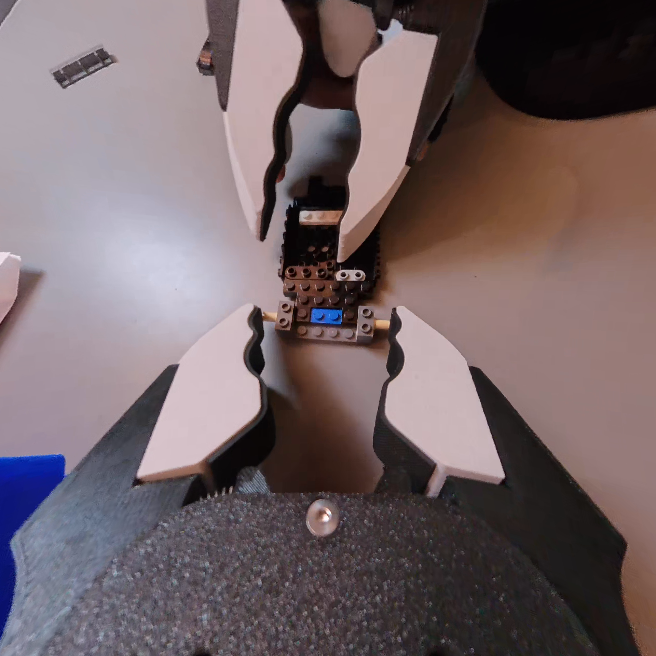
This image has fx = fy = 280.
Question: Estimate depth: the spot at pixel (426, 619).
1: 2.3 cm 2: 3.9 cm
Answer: 2

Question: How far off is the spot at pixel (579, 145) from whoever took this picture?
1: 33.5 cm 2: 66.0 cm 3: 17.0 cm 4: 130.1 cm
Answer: 3

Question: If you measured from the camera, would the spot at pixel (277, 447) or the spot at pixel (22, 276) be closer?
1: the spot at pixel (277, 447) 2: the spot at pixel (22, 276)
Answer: 1

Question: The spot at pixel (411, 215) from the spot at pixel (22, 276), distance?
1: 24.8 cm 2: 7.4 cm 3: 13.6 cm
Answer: 1

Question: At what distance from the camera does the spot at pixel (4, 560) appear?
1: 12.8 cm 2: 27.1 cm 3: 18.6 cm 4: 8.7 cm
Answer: 4

